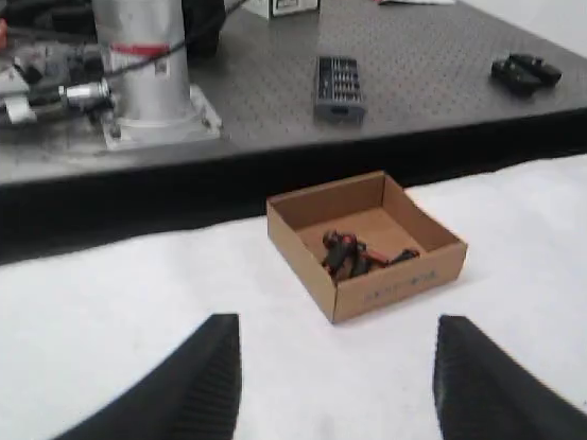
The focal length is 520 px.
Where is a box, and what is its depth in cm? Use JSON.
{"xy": [368, 207], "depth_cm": 62.2}
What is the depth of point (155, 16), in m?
0.575
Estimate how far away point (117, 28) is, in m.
0.574
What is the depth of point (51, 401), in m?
0.391
